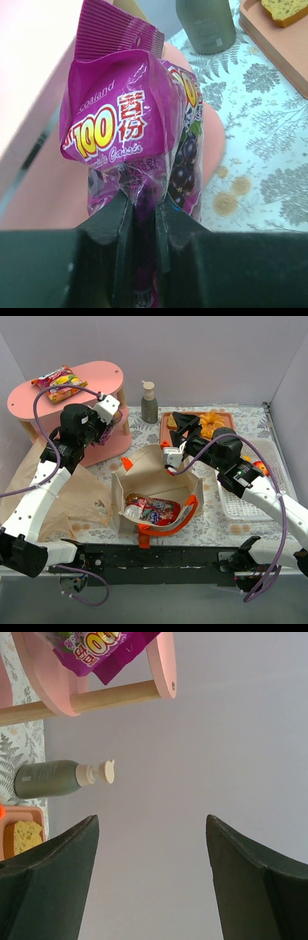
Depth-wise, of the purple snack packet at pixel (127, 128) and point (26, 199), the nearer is the purple snack packet at pixel (127, 128).
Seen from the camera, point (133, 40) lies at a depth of 126mm.
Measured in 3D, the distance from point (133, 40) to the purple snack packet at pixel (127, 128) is 52mm.
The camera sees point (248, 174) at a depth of 418mm.
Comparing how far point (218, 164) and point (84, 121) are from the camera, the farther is point (218, 164).
